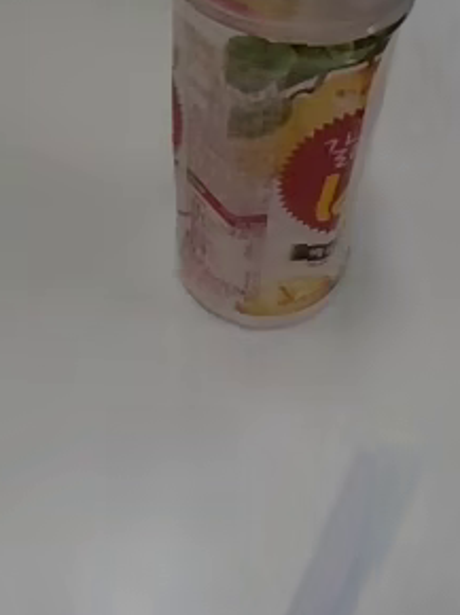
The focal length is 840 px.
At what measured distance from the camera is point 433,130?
0.385 meters

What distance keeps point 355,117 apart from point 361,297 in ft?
0.361

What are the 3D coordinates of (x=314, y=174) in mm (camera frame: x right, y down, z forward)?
(26, -41, 255)

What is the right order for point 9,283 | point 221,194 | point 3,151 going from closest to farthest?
point 221,194, point 9,283, point 3,151

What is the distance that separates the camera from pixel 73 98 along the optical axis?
0.387 m

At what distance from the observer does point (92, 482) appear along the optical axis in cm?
29.0

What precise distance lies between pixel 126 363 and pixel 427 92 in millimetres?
200

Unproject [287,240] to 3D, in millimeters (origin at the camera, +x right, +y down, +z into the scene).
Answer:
(19, -23, 281)

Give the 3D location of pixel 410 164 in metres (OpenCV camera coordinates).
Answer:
(0.080, -0.064, 0.373)

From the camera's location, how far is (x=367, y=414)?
1.009 feet

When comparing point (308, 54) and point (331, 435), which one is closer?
point (308, 54)

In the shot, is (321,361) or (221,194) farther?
(321,361)

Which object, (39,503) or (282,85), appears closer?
(282,85)

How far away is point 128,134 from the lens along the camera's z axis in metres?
0.376

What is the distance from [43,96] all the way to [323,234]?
0.175 meters

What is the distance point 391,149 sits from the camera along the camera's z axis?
0.377 meters

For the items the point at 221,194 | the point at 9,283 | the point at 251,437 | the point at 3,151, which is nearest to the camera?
the point at 221,194

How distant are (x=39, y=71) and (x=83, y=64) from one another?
22 mm

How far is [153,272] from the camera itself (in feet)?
1.106

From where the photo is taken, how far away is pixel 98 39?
40.9 cm

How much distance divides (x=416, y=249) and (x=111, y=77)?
166 mm

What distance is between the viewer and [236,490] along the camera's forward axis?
291 millimetres

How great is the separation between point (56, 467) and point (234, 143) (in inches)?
5.14
